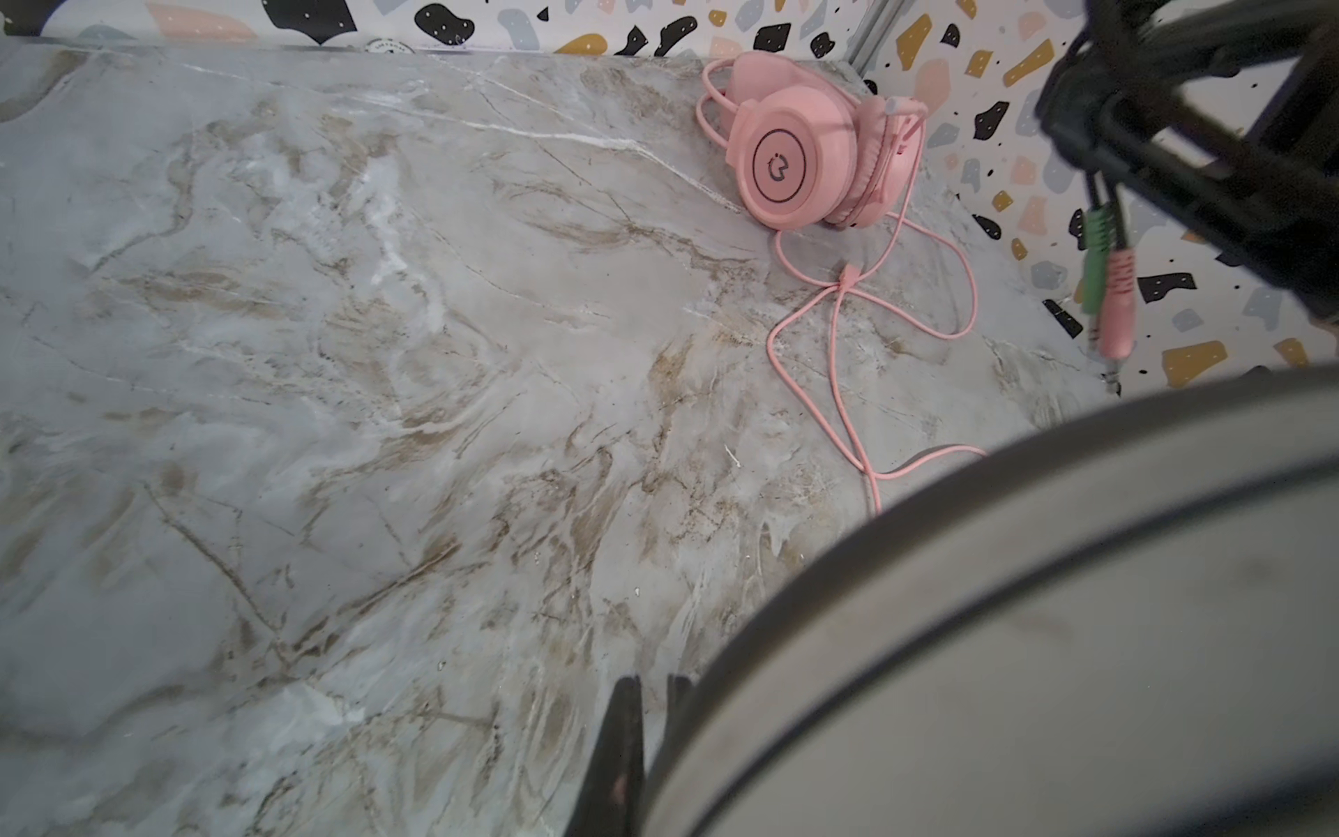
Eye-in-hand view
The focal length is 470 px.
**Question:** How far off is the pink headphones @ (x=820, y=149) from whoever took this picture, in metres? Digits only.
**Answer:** 0.364

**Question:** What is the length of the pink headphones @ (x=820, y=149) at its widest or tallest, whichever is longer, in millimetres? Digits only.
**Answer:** 217

